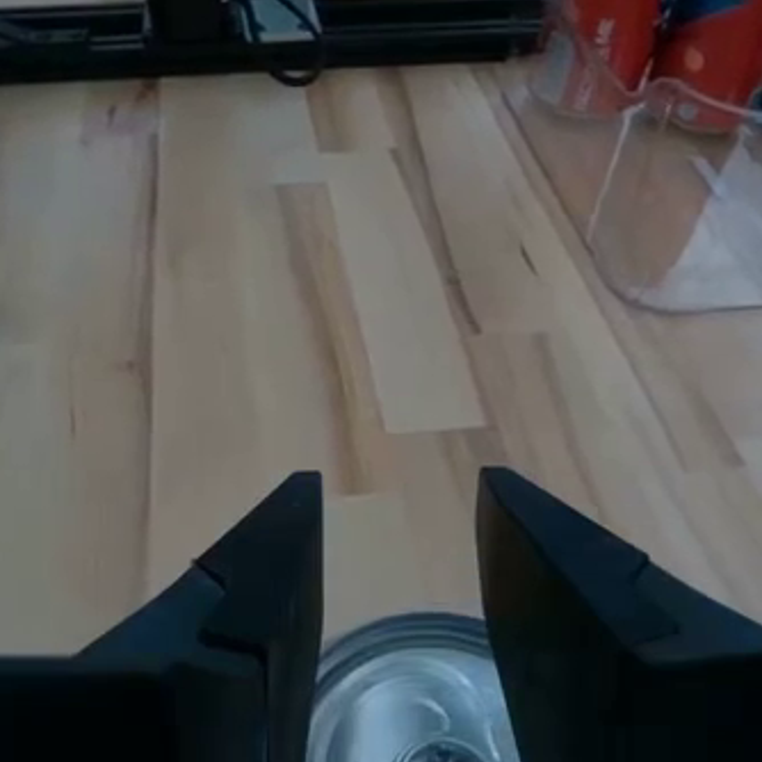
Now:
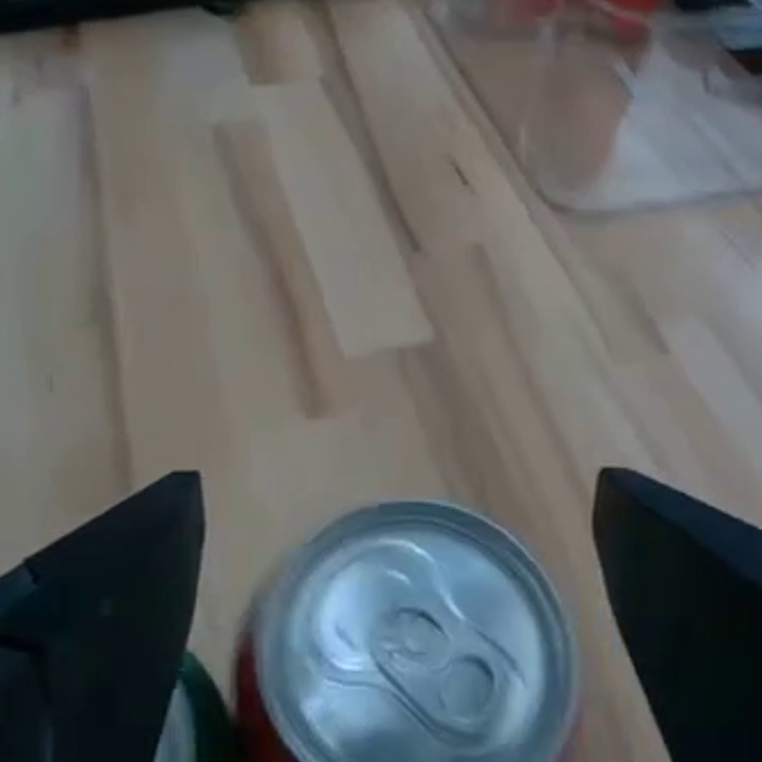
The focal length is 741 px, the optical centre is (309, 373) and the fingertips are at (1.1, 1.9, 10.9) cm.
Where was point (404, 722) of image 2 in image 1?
out of view
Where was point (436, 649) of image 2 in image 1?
out of view
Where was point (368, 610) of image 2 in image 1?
[393, 745]
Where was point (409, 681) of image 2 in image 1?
out of view
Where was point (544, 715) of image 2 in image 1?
out of view
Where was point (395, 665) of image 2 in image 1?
out of view
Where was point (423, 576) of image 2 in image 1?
[461, 711]
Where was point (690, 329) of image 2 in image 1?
out of view
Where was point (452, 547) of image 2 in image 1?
[484, 673]
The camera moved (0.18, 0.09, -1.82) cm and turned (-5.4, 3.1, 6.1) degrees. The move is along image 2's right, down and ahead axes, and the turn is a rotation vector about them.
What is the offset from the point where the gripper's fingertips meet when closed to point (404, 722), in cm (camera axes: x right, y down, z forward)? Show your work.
Same point in image 1: out of view, so can't triangulate
Estimated depth: about 12.0 cm
Right of the camera = (x - centre x) * depth / focal length = (404 - 309) * 12.0 / 741 = 1.5 cm
Down from the camera = (y - centre y) * depth / focal length = (722 - 373) * 12.0 / 741 = 5.7 cm
From the fingertips = (right, down, depth) - fingertips = (1.5, 5.7, 12.0) - (1.1, 1.9, 10.9) = (0.4, 3.8, 1.1) cm
Between the fingers? no
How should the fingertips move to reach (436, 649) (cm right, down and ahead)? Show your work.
Same point in image 1: out of view, so can't triangulate
Estimated depth: about 12.7 cm
Right of the camera = (x - centre x) * depth / focal length = (436 - 309) * 12.7 / 741 = 2.2 cm
Down from the camera = (y - centre y) * depth / focal length = (649 - 373) * 12.7 / 741 = 4.7 cm
From the fingertips = (right, down, depth) - fingertips = (2.2, 4.7, 12.7) - (1.1, 1.9, 10.9) = (1.1, 2.8, 1.8) cm
Between the fingers? no
